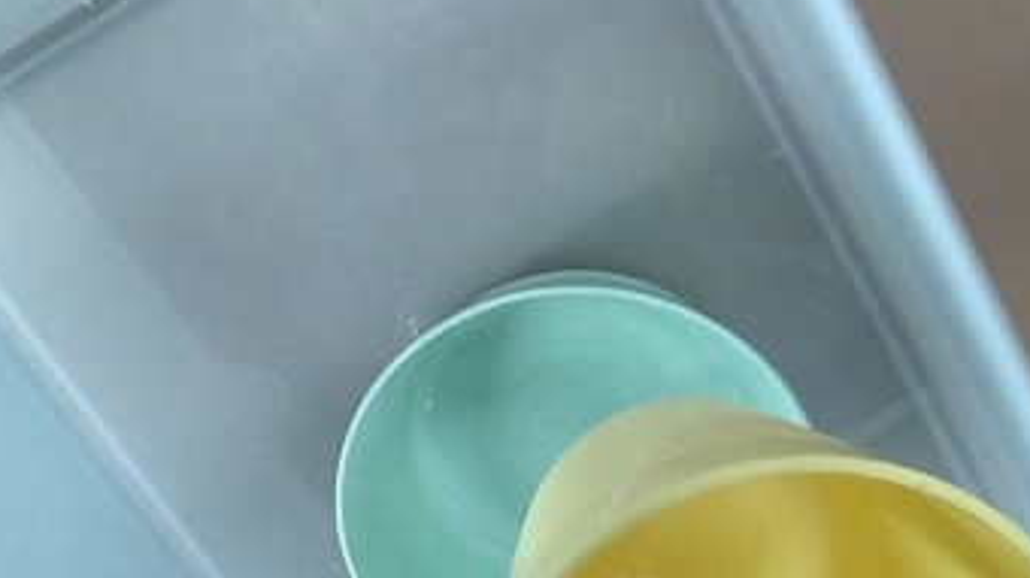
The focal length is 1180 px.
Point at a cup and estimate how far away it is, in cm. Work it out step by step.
Pixel: (465, 422)
Edges: (343, 543), (705, 316)
Span in the image = √((705 - 343)² + (543 - 316)²) = 427 px
True span ≈ 11.2 cm
Distance = focal length × true span / span in the image = 1180 × 11.2 / 427 = 31.0 cm
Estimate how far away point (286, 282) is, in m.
0.32
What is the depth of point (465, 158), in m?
0.31
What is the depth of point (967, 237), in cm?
31.8
